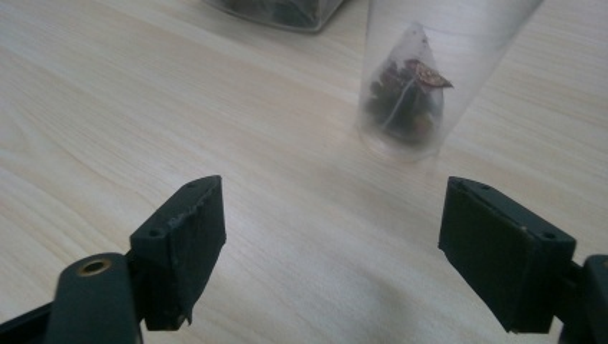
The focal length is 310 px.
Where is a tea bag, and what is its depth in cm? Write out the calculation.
Location: (403, 105)
Opposite edges: (381, 64), (442, 107)
Size in the image = √((442 - 381)² + (107 - 64)²) = 75 px
Physical size ≈ 3.5 cm
Distance from the camera = focal length × physical size / size in the image = 310 × 3.5 / 75 = 14.5 cm
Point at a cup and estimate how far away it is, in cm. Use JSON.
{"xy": [438, 42], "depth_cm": 11.8}
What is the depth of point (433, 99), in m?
0.140
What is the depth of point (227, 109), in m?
0.189
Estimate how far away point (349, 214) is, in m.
0.150
